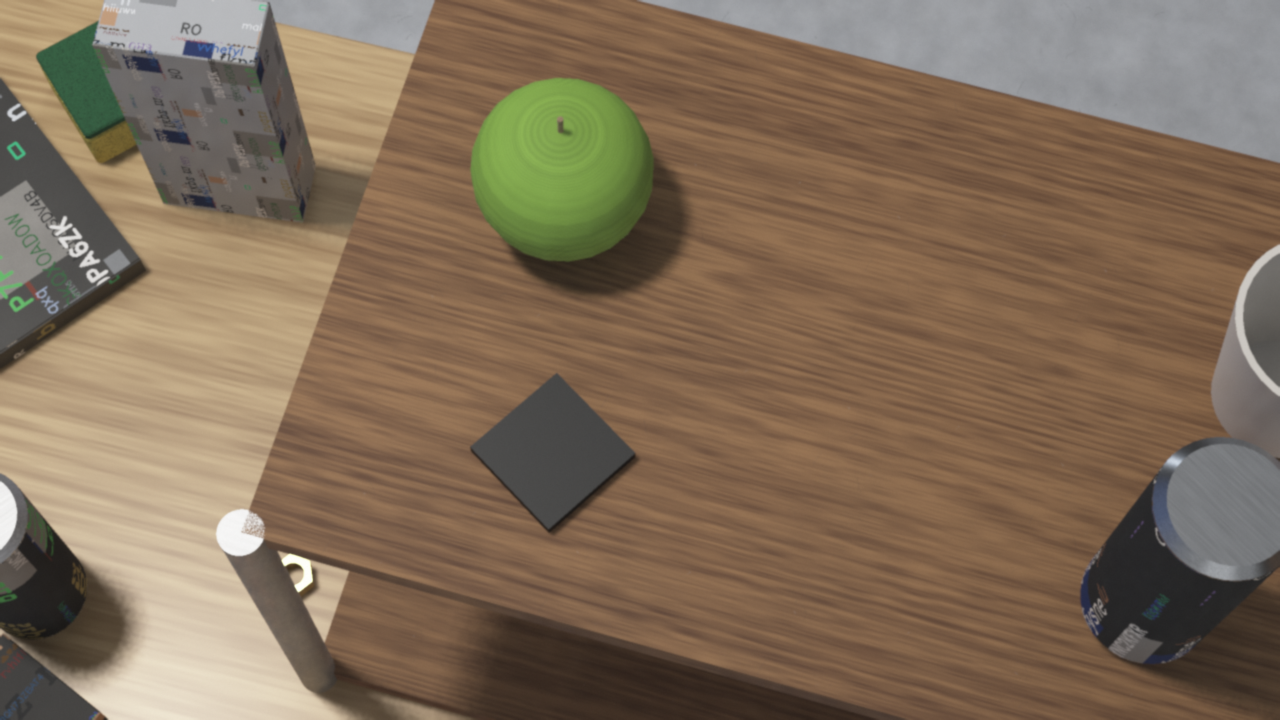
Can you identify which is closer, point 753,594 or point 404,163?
point 753,594

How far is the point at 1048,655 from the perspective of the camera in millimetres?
873

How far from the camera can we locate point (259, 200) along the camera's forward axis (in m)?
1.20

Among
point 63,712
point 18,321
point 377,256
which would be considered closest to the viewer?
point 377,256

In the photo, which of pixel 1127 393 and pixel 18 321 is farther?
pixel 18 321

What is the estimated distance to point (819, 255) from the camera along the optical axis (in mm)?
936

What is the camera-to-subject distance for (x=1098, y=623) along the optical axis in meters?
0.86

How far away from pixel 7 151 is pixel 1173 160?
2.129ft

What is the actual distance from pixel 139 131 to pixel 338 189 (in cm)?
13.1

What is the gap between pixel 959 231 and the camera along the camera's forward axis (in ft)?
3.09

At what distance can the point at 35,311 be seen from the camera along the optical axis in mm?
1181

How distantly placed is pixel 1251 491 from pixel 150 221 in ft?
2.25

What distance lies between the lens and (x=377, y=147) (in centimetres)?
123.9

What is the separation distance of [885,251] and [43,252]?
50.7 cm

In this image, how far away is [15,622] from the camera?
1.09m

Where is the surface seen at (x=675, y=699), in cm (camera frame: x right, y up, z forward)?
(1.8, -17.5, 111.1)

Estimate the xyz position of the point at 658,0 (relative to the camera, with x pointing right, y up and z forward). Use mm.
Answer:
(18, 354, 2126)
